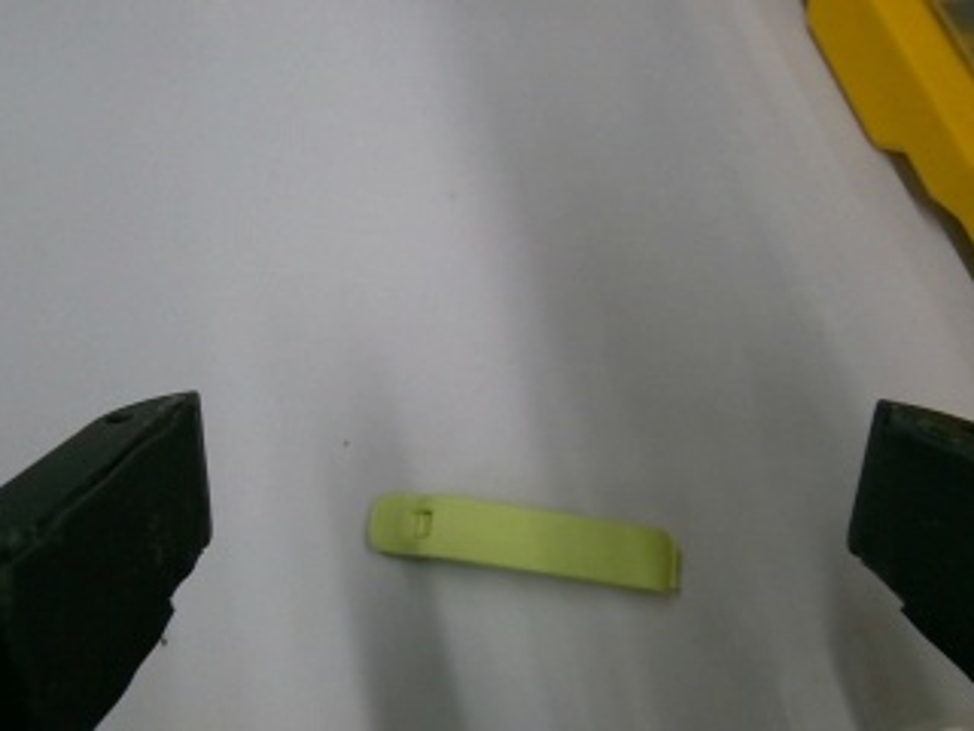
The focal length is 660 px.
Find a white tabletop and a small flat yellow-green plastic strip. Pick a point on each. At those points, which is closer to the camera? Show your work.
White tabletop: pixel (278, 229), depth ≈ 17.2 cm
Small flat yellow-green plastic strip: pixel (525, 546), depth ≈ 14.0 cm
Depths: 14.0 < 17.2
Answer: small flat yellow-green plastic strip
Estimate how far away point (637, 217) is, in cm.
18.1
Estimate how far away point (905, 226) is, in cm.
18.6
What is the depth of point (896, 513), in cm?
8.3
